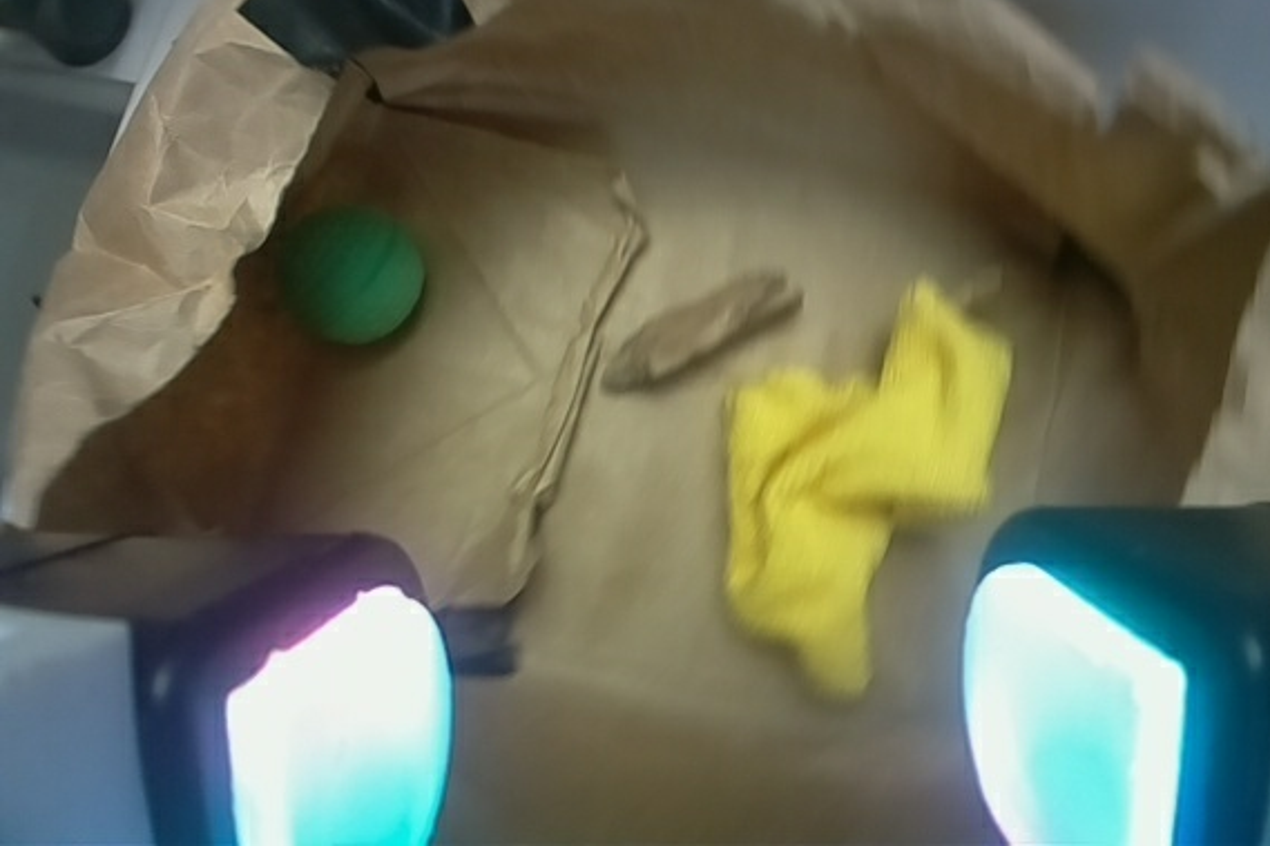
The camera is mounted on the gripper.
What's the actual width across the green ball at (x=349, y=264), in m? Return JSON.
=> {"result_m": 0.041}
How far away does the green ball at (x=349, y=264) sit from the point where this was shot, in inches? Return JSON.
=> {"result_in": 8.4}
